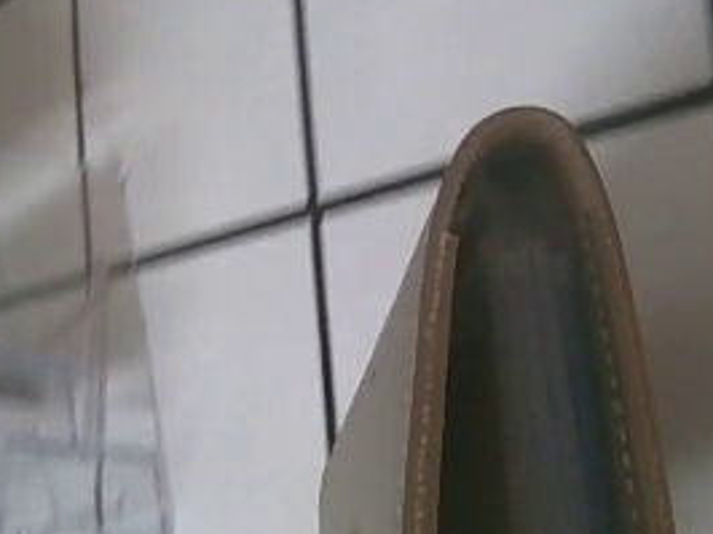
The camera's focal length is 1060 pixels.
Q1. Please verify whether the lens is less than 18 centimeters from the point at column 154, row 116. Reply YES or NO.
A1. NO.

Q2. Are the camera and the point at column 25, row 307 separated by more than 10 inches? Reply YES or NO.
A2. YES.

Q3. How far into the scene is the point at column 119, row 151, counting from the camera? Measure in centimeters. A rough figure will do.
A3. The point at column 119, row 151 lies at roughly 30 centimeters from the camera.

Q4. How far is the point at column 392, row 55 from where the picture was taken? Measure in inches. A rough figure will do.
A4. From the lens, the point at column 392, row 55 is about 9 inches away.

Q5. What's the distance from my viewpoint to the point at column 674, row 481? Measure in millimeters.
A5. Looking through the camera, the point at column 674, row 481 is about 168 millimeters away.

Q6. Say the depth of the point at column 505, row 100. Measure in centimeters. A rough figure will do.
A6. The distance from the camera to the point at column 505, row 100 is 20 centimeters.

